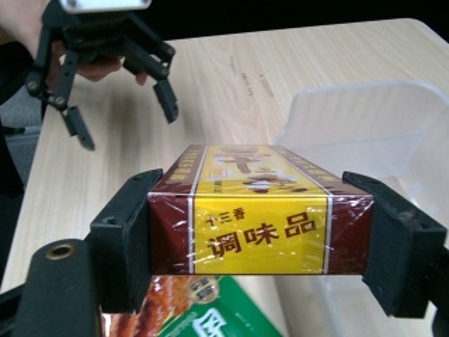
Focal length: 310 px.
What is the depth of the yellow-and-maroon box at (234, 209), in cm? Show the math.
Physical size ≈ 5.7 cm
Edge pixels: (150, 209), (371, 209)
Size in the image = 371 - 150 = 221 px
Depth = focal length · physical size / size in the image = 310 · 5.7 / 221 = 8.0 cm
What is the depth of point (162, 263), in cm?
8.2
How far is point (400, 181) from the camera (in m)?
0.31
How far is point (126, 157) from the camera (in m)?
0.34
